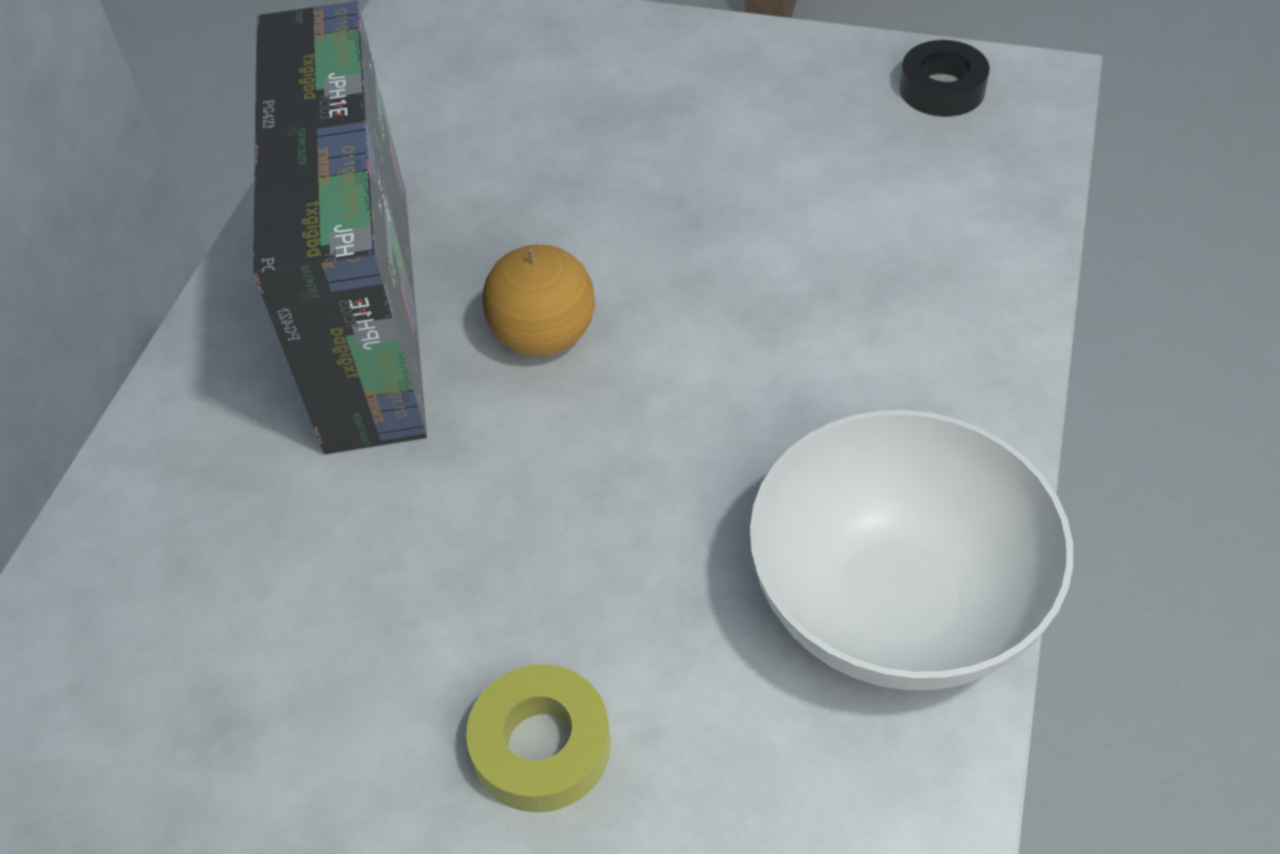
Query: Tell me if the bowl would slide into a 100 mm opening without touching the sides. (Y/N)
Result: N.
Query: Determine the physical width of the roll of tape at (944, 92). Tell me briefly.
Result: Probably around 56 mm.
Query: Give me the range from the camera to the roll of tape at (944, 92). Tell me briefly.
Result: Estimated at 886 mm.
